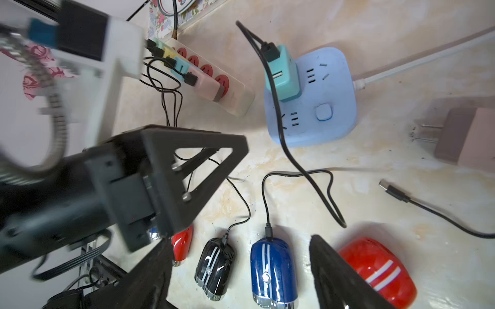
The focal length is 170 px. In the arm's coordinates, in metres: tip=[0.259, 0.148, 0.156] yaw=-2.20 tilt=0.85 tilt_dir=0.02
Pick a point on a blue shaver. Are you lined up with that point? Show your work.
Blue shaver: pixel (273, 270)
Going straight down, the gripper lands at: (309, 211)
Offset right in the picture ≈ -0.037 m
Offset up in the picture ≈ -0.061 m
Picture right, in the arm's axes = (cos(yaw), sin(yaw)) = (cos(-2.20), sin(-2.20)) = (-0.589, -0.808)
Picture up, in the arm's axes = (-sin(yaw), cos(yaw)) = (0.808, -0.589)
Move = offset right · picture right + offset up · picture up = -0.037 · (-0.589, -0.808) + (-0.061) · (0.808, -0.589) = (-0.027, 0.066) m
New position = tip + move = (0.259, 0.148) + (-0.027, 0.066) = (0.232, 0.214) m
Length of the move = √((-0.027)² + 0.066²) = 0.071 m
Lined up (within 0.02 m)? 0.071 ≥ 0.02, so no
